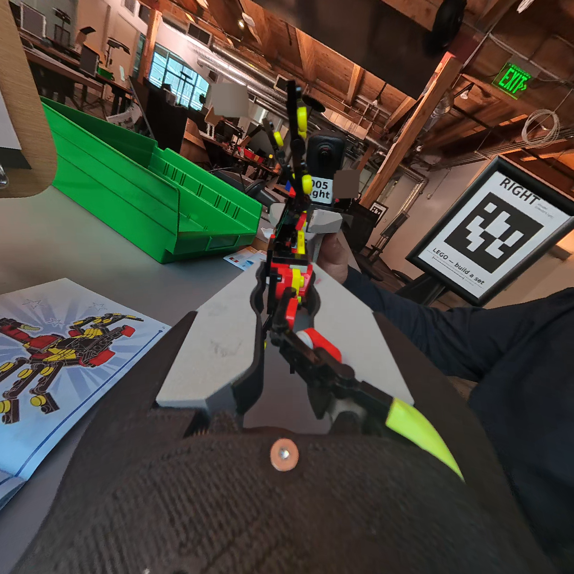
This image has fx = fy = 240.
### What's the camera's distance to the point at 495,417 (centimeters)?
30.1 centimetres

### What's the camera depth reading for the green bin at 155,192 (centimeters)?
27.6 centimetres

### Is the framed sign at 497,233 at less than 40 centimetres from the camera? Return a boolean.
false

### What's the depth to the grey table at 93,248 (centimeters)?
27.7 centimetres

### Is the point at 275,378 less than 10 centimetres out from the lens? Return a boolean.
false

### What distance separates the framed sign at 497,233 from the grey table at 93,248 (centimeters)?
84.1 centimetres

### For this image, determine the depth of the point at 235,300. Use centimeters.
10.0 centimetres

